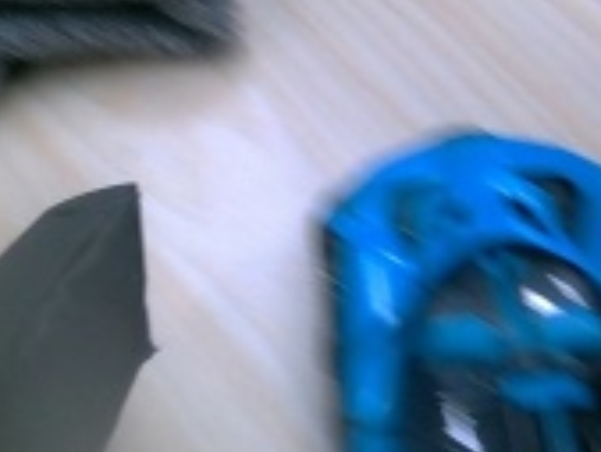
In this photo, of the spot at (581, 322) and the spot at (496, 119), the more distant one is the spot at (496, 119).
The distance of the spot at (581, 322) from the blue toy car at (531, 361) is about 0.015 m.
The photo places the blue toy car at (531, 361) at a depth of 0.125 m.
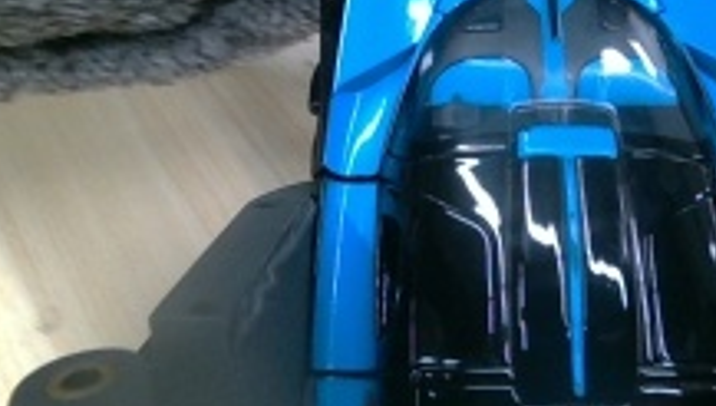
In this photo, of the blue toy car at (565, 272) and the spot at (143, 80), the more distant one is the spot at (143, 80).
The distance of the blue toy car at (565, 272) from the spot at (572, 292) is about 0.002 m.
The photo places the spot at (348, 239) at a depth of 0.081 m.
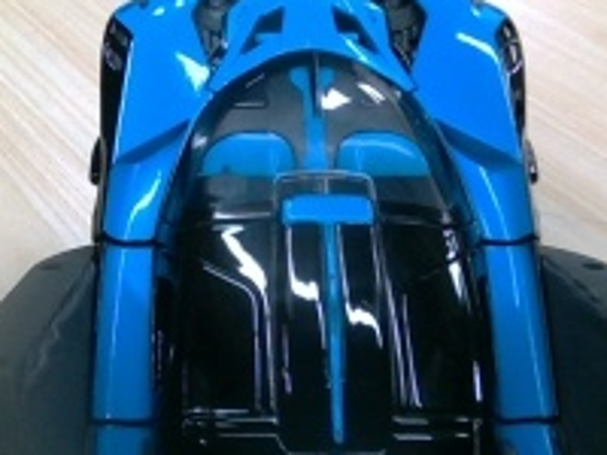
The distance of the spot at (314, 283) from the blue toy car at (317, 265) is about 0.002 m.
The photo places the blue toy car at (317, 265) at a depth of 0.079 m.
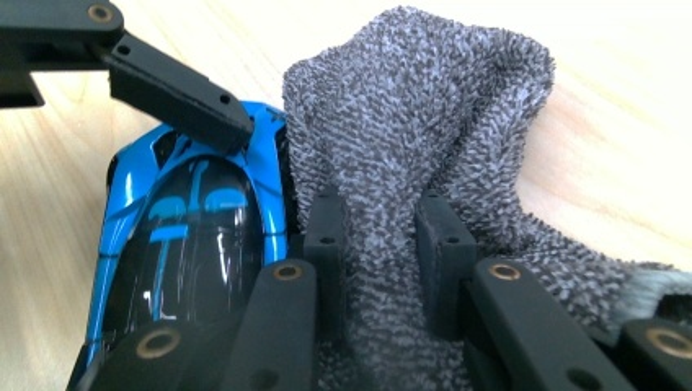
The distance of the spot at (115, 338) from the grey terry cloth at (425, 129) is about 0.094 m.
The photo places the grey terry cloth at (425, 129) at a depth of 0.082 m.
